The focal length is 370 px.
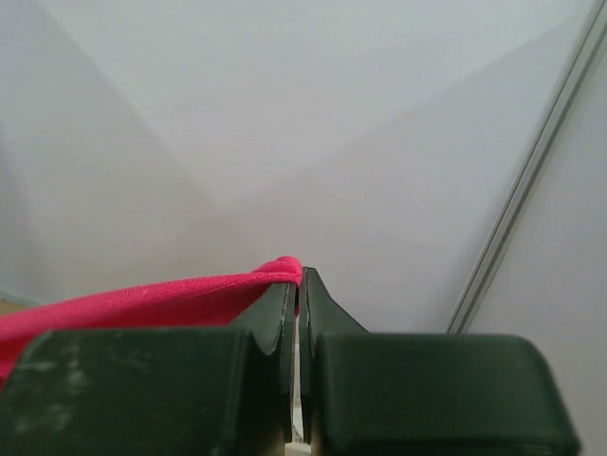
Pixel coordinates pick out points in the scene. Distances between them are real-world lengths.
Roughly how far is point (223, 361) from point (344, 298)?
834mm

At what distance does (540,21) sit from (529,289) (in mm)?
421

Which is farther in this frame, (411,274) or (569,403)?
(411,274)

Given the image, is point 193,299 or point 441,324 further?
point 441,324

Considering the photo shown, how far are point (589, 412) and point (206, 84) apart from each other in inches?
29.86

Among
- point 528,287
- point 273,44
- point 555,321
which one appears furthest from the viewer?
point 273,44

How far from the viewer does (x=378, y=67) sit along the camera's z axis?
639 millimetres

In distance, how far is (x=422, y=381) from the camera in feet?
0.10

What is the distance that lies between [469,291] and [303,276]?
0.74 meters

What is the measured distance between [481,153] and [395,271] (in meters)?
0.29

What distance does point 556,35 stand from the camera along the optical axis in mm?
574

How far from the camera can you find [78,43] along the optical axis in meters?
0.70

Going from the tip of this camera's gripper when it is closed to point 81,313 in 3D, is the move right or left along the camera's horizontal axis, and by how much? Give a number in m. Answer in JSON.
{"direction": "left", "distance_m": 0.081}

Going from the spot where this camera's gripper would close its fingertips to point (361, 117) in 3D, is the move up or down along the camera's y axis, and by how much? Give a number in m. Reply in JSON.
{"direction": "up", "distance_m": 0.219}

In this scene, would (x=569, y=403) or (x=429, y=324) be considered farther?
(x=429, y=324)

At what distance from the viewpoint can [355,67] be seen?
64.5cm

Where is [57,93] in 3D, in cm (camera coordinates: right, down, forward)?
(-50.6, -27.3, 75.1)

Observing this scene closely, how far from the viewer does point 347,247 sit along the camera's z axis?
79.3 cm

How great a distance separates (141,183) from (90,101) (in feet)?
0.62

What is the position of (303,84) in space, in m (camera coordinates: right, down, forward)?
(-0.002, -0.259, 0.670)

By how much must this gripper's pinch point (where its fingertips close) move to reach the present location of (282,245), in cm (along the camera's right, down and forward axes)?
(-4.7, 2.1, 66.7)

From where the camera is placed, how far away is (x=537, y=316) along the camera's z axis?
1.850ft

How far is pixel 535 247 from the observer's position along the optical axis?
2.022 feet

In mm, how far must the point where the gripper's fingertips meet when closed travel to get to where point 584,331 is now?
490

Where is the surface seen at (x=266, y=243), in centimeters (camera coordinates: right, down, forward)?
(-8.6, 3.5, 82.0)

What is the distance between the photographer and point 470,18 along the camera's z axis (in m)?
0.58

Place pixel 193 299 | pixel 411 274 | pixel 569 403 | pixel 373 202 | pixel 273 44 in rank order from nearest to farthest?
1. pixel 193 299
2. pixel 569 403
3. pixel 273 44
4. pixel 373 202
5. pixel 411 274
